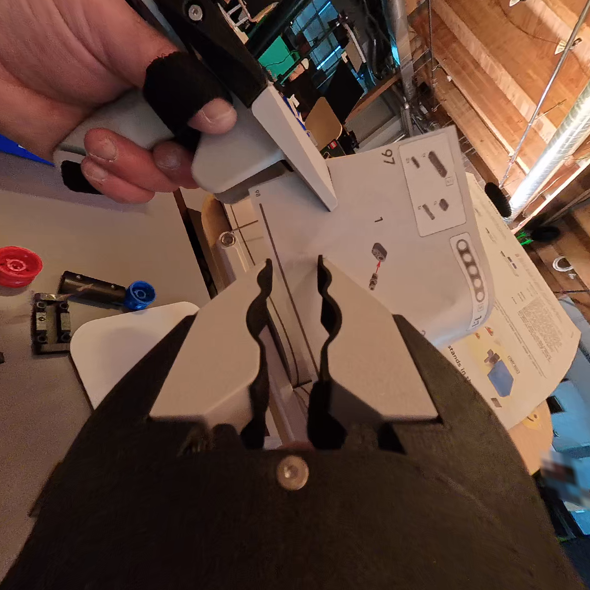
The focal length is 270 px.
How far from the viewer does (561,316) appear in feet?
1.18

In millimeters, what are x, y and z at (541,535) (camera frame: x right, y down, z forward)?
(42, 40, 47)

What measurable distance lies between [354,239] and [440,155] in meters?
0.07

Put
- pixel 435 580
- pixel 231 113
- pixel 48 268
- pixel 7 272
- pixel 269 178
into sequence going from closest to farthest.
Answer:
pixel 435 580
pixel 231 113
pixel 269 178
pixel 7 272
pixel 48 268

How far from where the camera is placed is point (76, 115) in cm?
14.4

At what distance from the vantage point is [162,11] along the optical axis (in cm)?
11.2

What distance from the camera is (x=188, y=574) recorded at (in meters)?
0.04

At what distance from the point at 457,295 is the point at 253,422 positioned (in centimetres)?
22.7

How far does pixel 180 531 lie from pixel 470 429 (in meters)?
0.06

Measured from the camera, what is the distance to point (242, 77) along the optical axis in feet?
0.38

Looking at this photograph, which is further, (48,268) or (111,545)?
(48,268)

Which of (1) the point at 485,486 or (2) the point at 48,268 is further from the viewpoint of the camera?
(2) the point at 48,268

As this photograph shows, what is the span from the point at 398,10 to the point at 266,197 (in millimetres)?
6810

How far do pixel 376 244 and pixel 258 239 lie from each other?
10.1cm

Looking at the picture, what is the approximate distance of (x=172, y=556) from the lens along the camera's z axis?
0.135ft

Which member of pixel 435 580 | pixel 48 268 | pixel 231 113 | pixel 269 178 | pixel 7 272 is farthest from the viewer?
pixel 48 268

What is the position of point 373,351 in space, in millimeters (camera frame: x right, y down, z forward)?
(23, 16, 80)

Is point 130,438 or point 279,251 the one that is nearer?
point 130,438

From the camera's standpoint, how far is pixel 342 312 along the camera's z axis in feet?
0.31

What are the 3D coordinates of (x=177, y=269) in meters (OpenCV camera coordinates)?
(-0.176, -0.040, 0.400)

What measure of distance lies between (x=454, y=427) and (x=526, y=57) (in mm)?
5415

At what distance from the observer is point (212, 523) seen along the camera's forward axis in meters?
0.04

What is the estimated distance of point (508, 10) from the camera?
3340 mm
